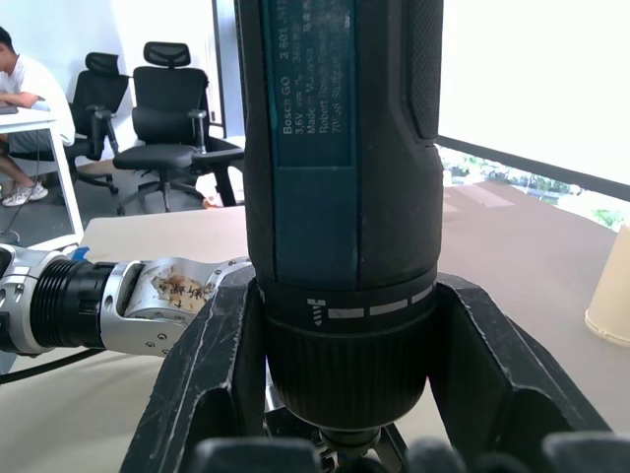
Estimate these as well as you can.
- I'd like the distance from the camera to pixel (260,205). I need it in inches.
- About 3 inches
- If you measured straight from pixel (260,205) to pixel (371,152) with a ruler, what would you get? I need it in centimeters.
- About 2 centimeters
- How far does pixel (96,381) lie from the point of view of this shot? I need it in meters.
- About 0.30 meters
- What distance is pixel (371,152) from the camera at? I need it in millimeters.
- About 64 millimeters
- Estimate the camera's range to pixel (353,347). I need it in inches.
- About 3 inches
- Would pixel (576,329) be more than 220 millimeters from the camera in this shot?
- Yes
